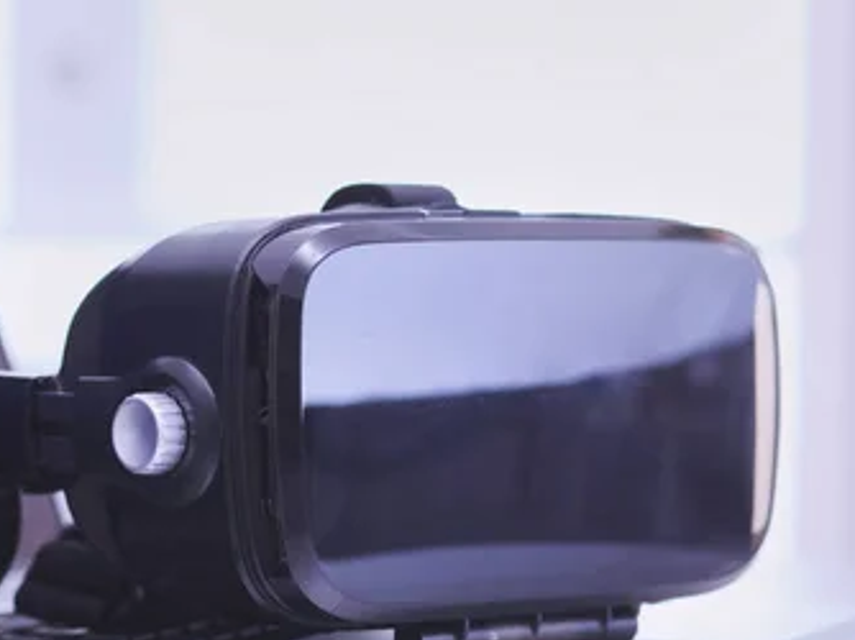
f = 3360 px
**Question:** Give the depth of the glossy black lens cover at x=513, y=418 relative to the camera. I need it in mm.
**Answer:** 1085 mm

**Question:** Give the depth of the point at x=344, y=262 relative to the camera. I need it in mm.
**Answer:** 1044 mm

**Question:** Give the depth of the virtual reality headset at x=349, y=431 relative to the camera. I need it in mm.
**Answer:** 1040 mm

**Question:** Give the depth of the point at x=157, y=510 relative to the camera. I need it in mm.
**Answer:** 1079 mm

